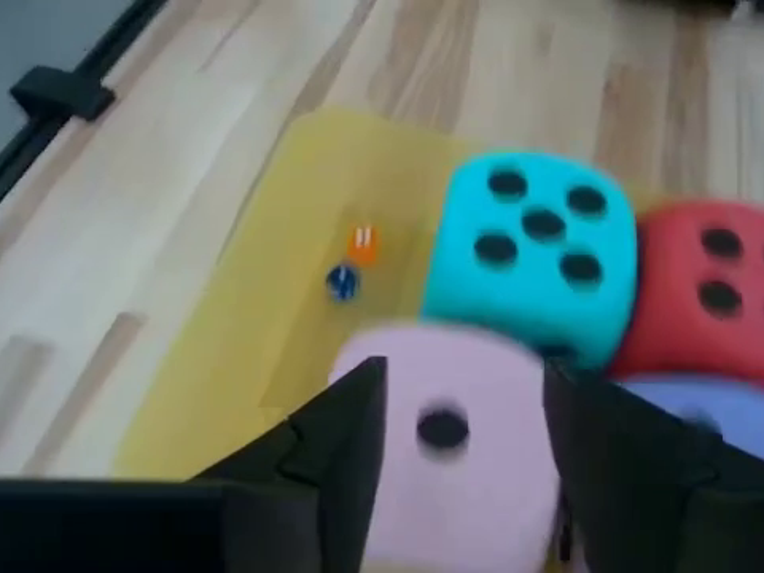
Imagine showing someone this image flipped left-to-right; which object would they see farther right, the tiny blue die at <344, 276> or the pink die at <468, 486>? the tiny blue die
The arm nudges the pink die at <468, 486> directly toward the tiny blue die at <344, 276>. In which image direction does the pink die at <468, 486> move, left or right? left
